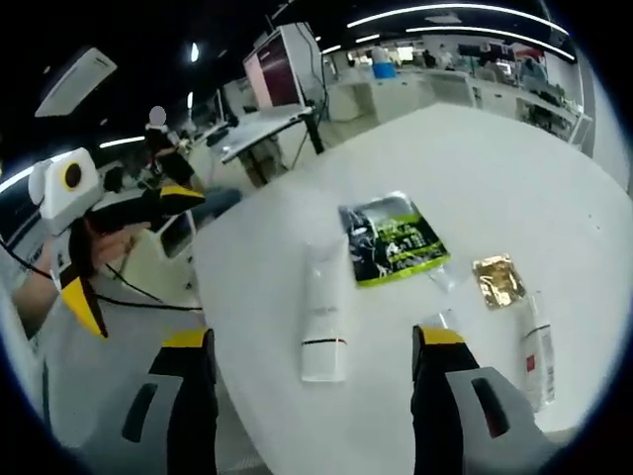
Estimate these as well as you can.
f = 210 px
Input: what is distance between the surface at x=197, y=315 and the surface at x=366, y=300
a) 3.3 cm
b) 25.2 cm
c) 6.5 cm
d) 12.8 cm
Output: b
Input: distance the surface at x=390, y=206 and the surface at x=173, y=227
a) 64.3 cm
b) 30.9 cm
c) 278.4 cm
d) 133.8 cm
Output: d
Input: Depth to the surface at x=339, y=59, please.
a) 743.0 cm
b) 1520.9 cm
c) 363.0 cm
Output: c
Input: Estimate the distance from the camera to the surface at x=323, y=330.
a) 4.7 cm
b) 17.7 cm
c) 9.1 cm
d) 2.4 cm
Output: b
Input: How much distance separates the camera from the surface at x=366, y=300?
a) 33.0 cm
b) 21.7 cm
c) 14.2 cm
d) 50.3 cm
Output: b
Input: What is the distance between the camera and the surface at x=390, y=206?
a) 30.4 cm
b) 45.1 cm
Output: a
Input: How much distance separates the camera from the surface at x=173, y=227?
a) 181.8 cm
b) 115.6 cm
c) 73.5 cm
Output: b
Input: Is the surface at x=197, y=315 at less than 50 cm from the camera?
a) Yes
b) No
Output: a
